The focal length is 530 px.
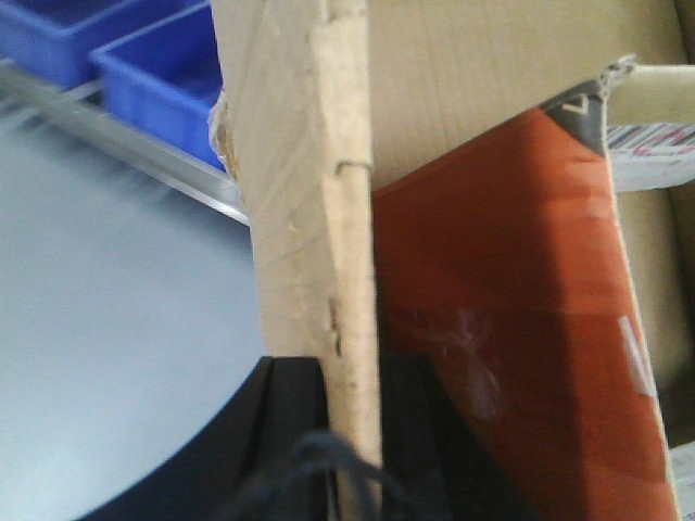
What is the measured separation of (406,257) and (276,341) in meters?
0.07

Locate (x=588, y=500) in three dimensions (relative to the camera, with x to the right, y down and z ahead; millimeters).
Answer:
(55, 58, 117)

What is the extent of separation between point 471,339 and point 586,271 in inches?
2.20

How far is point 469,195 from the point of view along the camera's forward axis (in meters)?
0.14

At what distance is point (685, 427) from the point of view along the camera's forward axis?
0.934 feet

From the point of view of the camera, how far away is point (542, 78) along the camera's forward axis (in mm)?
291

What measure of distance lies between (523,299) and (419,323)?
0.246 ft

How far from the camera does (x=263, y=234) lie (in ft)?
0.52

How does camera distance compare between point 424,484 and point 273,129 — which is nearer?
point 424,484

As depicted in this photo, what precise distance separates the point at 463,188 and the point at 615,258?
47 millimetres

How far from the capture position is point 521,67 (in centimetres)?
28.9

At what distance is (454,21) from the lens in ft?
0.93

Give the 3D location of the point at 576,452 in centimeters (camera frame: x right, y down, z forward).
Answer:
(5.3, 4.8, 11.9)

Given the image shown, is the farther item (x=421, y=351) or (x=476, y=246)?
(x=421, y=351)

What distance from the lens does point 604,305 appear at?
4.18 inches

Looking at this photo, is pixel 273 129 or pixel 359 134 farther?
pixel 273 129

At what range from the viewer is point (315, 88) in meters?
0.08

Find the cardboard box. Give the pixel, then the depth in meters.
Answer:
[293,163], 0.099 meters
